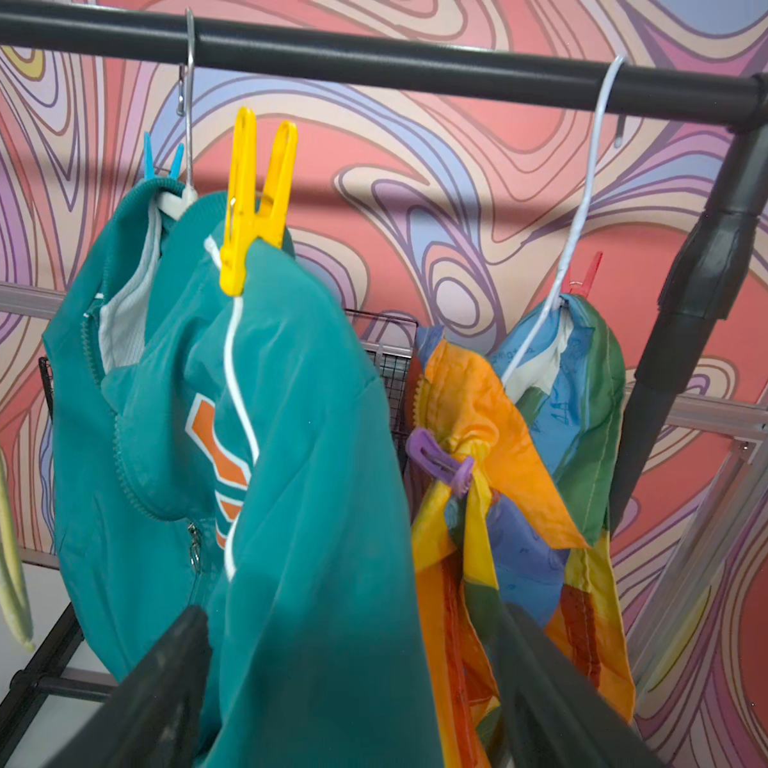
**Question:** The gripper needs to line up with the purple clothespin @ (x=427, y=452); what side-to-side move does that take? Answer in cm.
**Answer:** 3.1 centimetres right

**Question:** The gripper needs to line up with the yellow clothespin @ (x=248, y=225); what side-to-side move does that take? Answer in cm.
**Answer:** 3.6 centimetres left

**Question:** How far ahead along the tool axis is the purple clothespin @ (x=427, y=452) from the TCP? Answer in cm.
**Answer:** ~8.4 centimetres

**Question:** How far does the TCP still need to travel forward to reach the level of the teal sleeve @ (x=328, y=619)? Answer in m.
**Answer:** ~0.006 metres

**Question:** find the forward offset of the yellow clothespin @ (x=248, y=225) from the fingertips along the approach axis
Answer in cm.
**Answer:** ~8.9 centimetres

